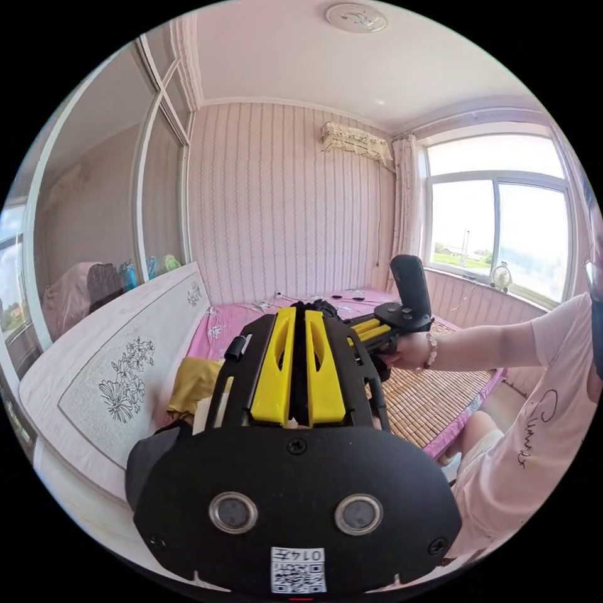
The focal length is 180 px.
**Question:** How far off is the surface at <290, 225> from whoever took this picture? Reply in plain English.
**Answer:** Measured from the camera, the surface at <290, 225> is 190 centimetres away.

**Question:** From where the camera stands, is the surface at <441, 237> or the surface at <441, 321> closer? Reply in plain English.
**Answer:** Looking at the surface at <441, 237> and the surface at <441, 321>, the camera sits closer to the surface at <441, 321>.

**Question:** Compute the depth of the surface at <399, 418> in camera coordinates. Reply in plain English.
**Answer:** The surface at <399, 418> appears at a camera distance of 62 centimetres.

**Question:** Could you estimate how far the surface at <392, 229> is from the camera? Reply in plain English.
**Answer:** Measured from the camera, the surface at <392, 229> is 241 centimetres away.

